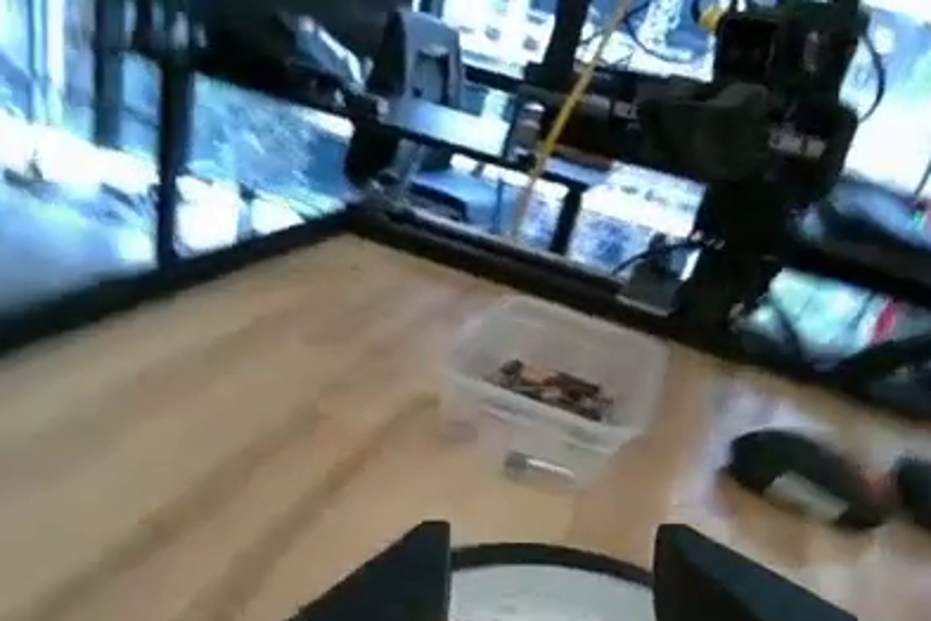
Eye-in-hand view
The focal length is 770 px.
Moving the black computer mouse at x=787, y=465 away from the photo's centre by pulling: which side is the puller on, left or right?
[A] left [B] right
[B] right
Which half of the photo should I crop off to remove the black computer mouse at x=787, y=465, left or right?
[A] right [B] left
[A] right
